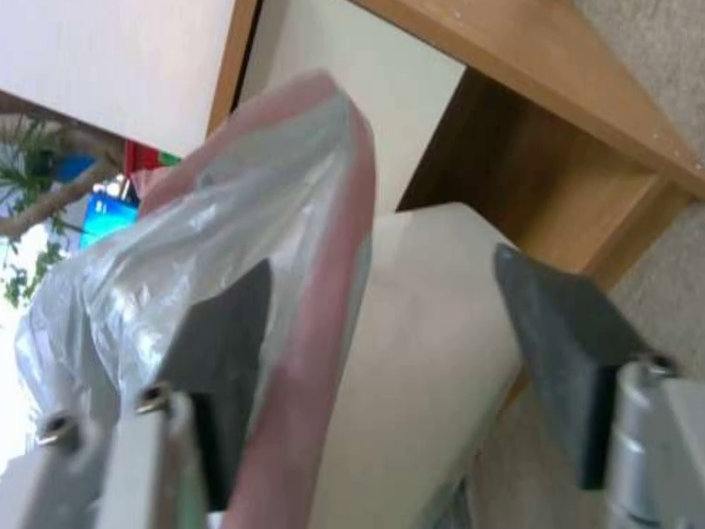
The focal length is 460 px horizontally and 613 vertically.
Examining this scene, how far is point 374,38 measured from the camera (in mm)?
333

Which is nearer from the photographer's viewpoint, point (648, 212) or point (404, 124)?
point (404, 124)

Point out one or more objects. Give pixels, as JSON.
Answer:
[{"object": "cream trash can", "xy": [434, 341]}]

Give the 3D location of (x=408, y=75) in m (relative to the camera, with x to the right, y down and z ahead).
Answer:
(0.044, -0.112, 0.355)

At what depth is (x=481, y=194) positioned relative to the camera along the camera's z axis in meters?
0.639

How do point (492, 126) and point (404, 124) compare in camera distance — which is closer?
point (404, 124)

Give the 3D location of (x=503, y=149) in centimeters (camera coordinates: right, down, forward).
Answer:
(20.2, -11.7, 61.1)

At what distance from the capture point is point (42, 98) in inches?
27.11

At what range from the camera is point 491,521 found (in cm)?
59.3

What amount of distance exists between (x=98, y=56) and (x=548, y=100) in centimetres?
62.4

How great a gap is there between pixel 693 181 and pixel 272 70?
15.54 inches

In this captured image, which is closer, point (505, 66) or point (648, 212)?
point (505, 66)

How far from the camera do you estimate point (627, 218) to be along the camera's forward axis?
443mm

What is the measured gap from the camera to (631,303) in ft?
1.604

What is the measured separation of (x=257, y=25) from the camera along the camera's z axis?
12.34 inches

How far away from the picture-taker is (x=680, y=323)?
44.2cm

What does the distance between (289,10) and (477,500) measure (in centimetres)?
52.4

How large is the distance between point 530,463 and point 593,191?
0.252 metres
